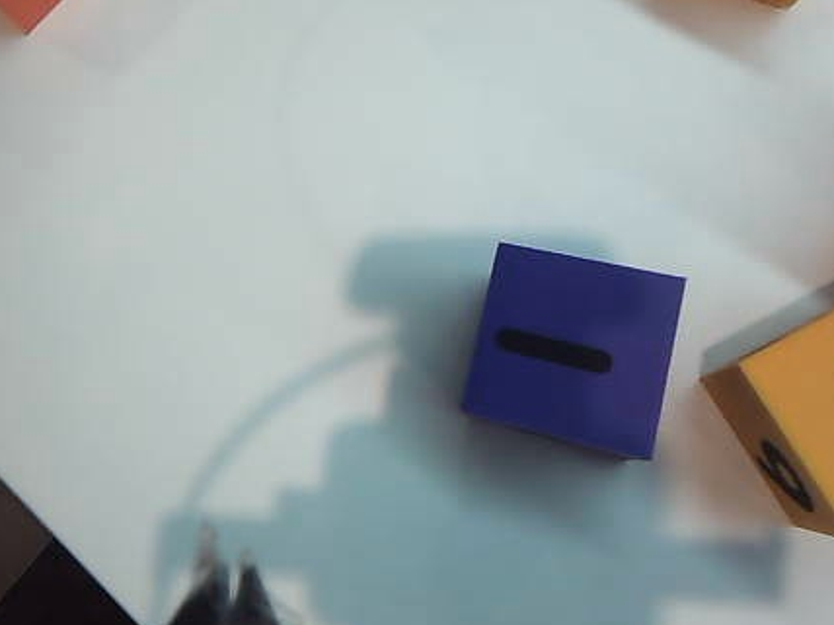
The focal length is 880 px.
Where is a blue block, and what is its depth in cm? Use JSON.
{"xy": [577, 333], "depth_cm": 24.5}
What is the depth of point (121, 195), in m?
0.338
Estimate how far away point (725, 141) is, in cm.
29.6
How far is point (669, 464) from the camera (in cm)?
27.8
